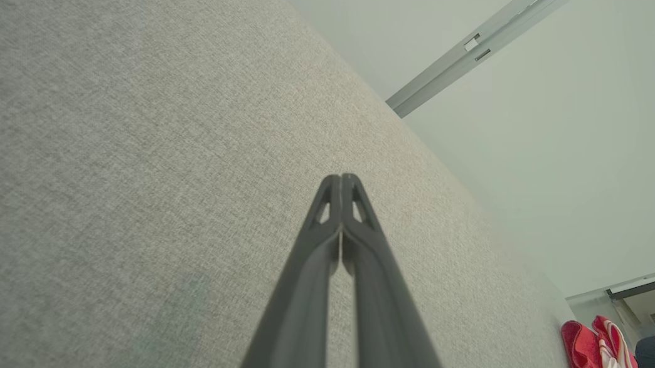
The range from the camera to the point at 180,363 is 0.129 metres.
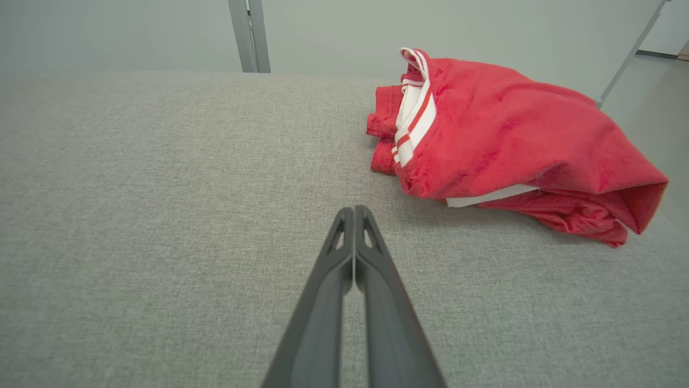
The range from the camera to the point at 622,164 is 0.161 metres.
